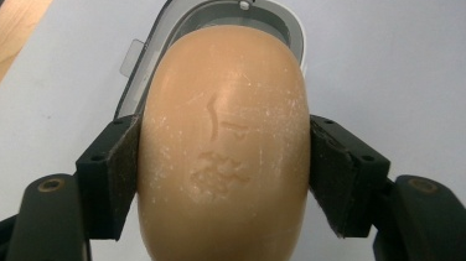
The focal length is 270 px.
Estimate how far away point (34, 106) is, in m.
0.216
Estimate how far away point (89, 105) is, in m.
0.211
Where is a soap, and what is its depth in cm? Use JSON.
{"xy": [223, 156], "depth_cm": 7.8}
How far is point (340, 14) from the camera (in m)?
0.193
